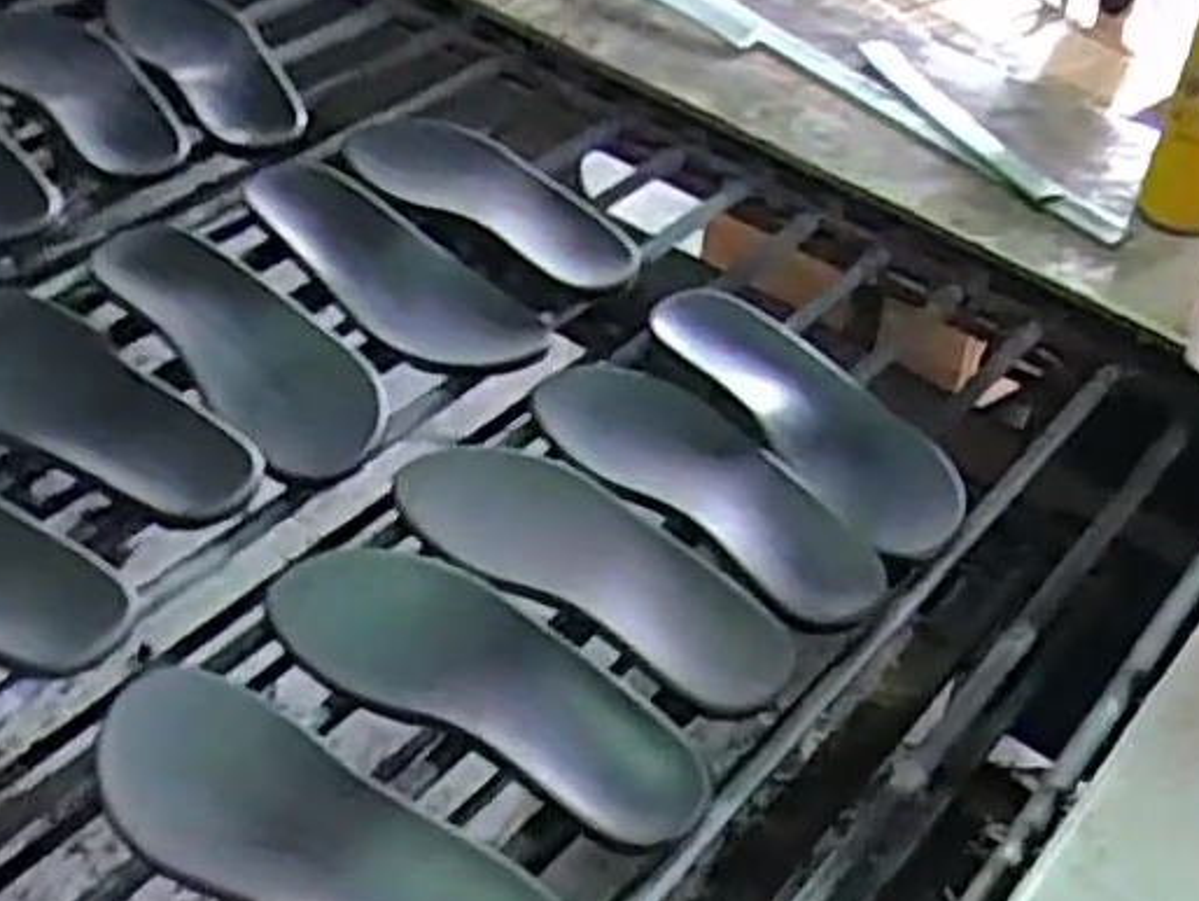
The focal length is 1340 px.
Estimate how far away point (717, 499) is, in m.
0.80
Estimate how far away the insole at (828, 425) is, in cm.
85.0
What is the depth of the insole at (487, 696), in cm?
69.6
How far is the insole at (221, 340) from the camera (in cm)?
86.8
